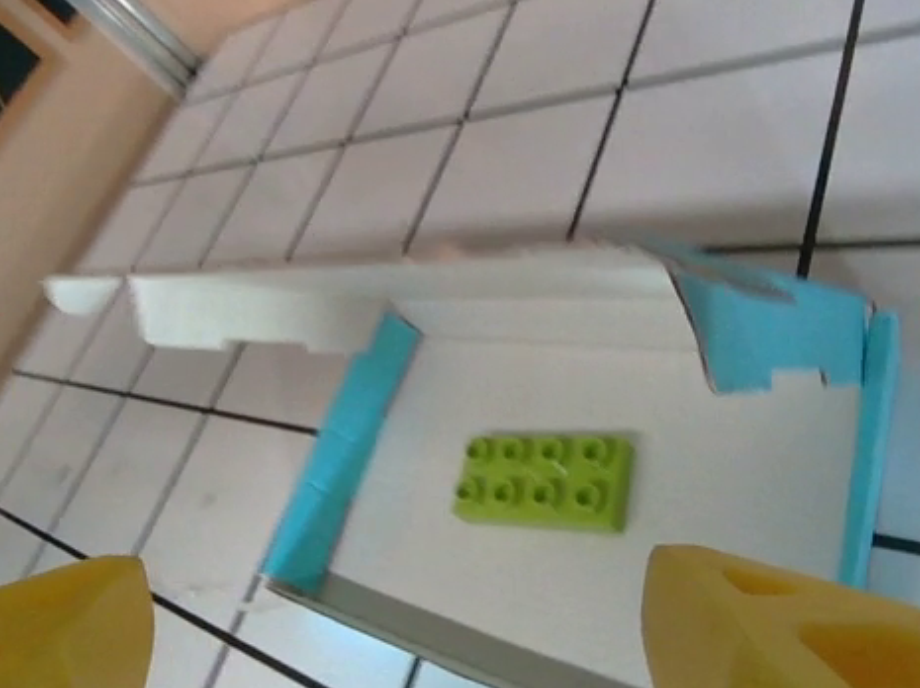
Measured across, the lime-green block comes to 32mm.
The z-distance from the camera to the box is 299mm.
